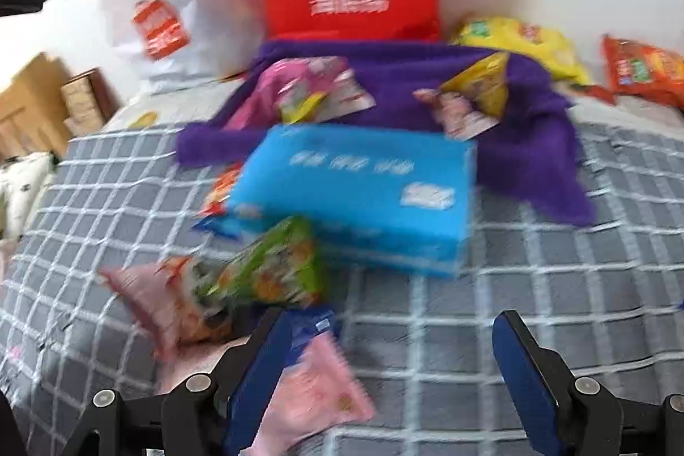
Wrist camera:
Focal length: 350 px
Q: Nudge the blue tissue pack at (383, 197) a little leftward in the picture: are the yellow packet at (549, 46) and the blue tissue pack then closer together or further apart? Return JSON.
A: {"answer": "further apart"}
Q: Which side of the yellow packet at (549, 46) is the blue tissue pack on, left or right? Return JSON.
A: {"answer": "left"}
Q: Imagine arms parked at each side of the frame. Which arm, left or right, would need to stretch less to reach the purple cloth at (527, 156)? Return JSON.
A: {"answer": "right"}
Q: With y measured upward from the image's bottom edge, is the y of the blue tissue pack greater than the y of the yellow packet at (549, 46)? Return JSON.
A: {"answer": "no"}
